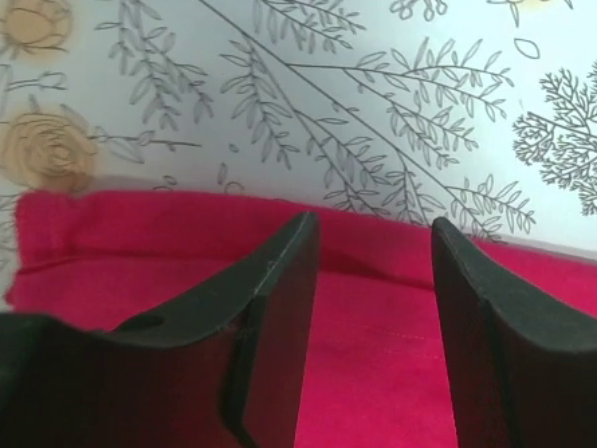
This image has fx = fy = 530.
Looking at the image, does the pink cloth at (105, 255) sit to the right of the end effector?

No.

